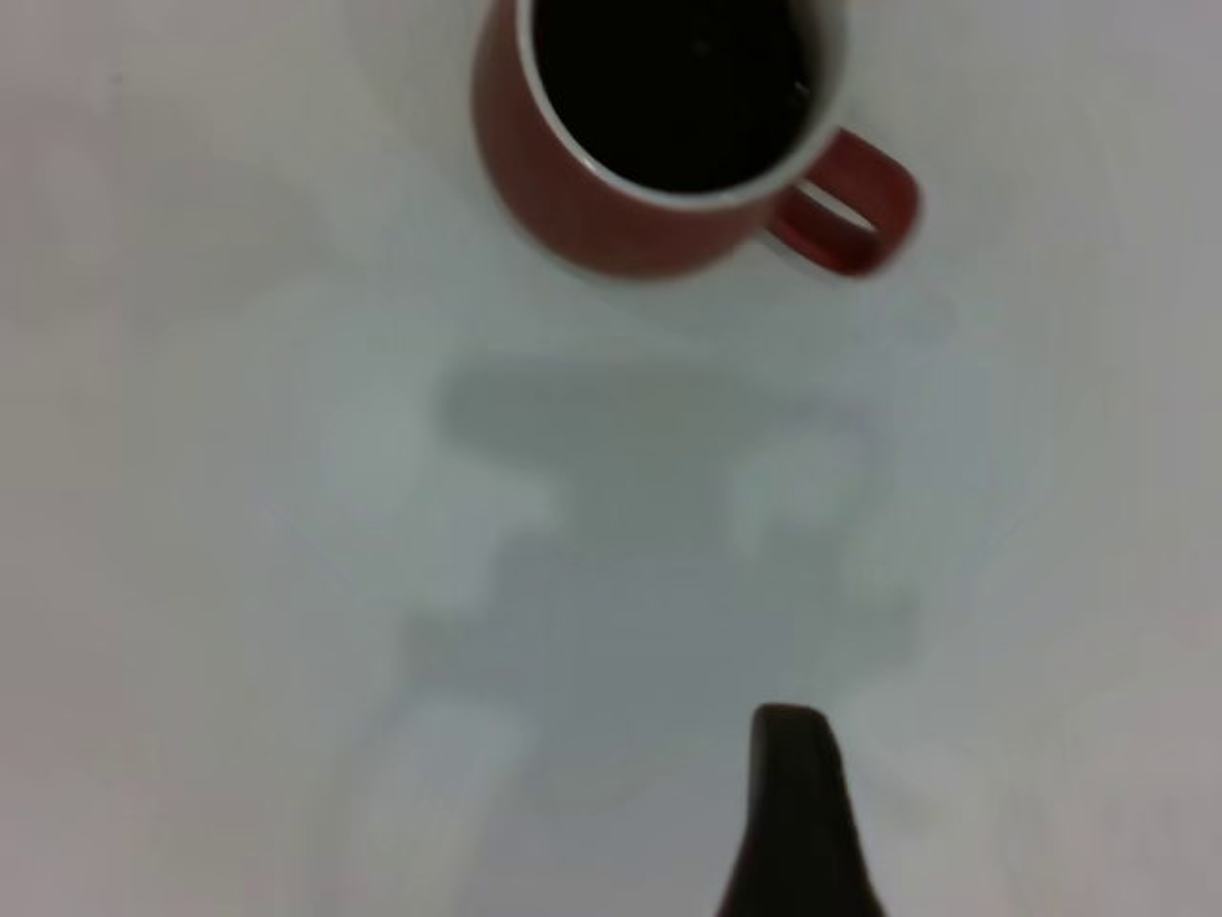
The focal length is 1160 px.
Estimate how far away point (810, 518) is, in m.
0.37
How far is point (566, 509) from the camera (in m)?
0.35
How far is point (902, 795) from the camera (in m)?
0.38
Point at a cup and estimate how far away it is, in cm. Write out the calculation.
Pixel: (575, 213)
Edge pixels: (476, 139), (860, 139)
Apparent size = 860 − 476 = 384 px
True size ≈ 11.1 cm
Depth = focal length × true size / apparent size = 1160 × 11.1 / 384 = 33.5 cm
